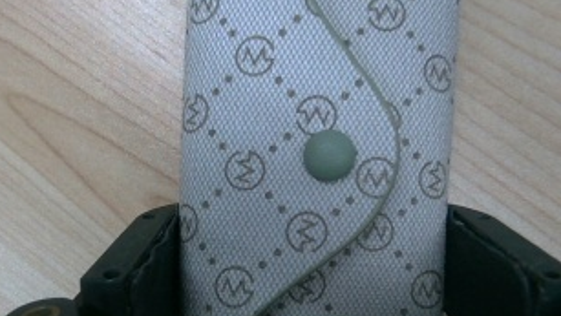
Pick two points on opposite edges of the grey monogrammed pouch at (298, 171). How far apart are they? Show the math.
Real span ~ 5.2 cm
Endpoints: (183, 170), (446, 174)
Span in the image = sqrt((446 - 183)**2 + (174 - 170)**2) = 263 px
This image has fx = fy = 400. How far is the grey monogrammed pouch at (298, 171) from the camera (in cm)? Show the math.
Depth = focal length * real span / span in the image = 400 * 5.2 / 263 = 7.9 cm
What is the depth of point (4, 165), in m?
0.11
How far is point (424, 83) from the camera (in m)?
0.08
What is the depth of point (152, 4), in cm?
10.8
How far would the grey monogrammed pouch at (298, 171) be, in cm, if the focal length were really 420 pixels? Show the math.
Depth = focal length * real span / span in the image = 420 * 5.2 / 263 = 8.3 cm
